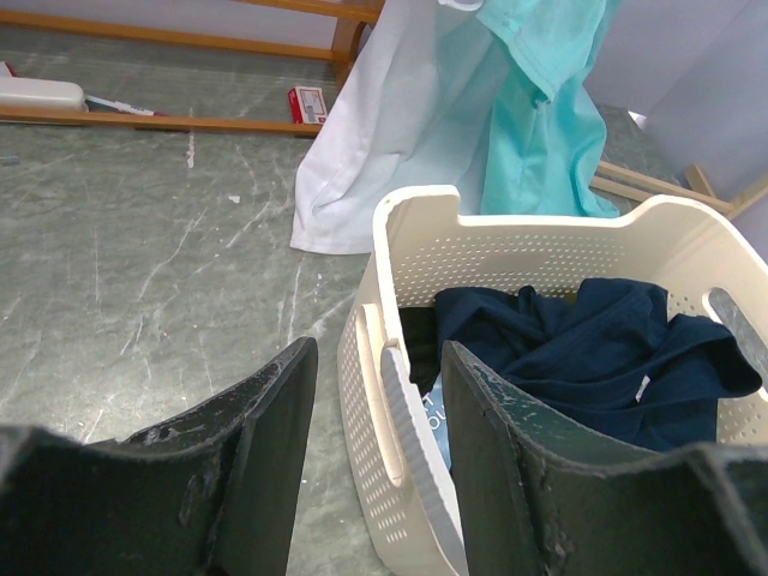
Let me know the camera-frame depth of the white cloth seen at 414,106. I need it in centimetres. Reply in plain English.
The camera is 53.8cm from the white cloth seen at 414,106.
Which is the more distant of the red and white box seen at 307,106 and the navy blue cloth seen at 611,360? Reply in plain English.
I'd go with the red and white box.
